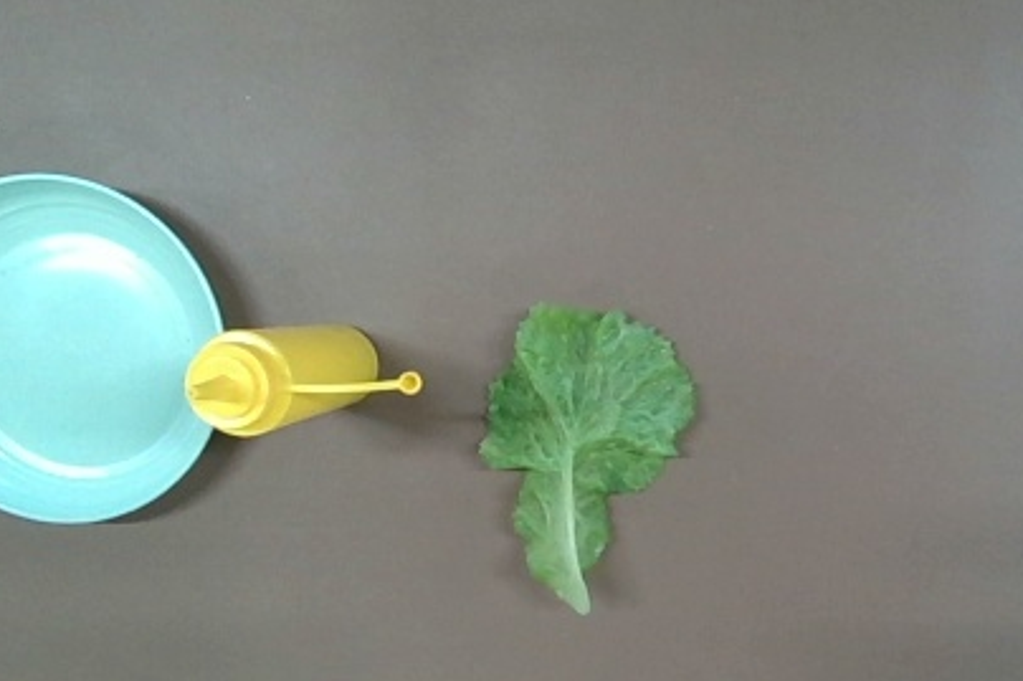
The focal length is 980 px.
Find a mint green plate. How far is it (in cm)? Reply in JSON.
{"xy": [46, 312], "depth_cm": 57.0}
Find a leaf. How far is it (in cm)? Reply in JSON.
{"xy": [593, 401], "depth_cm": 56.2}
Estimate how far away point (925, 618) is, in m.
0.591
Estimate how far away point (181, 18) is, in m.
0.549
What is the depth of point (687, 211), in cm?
55.8
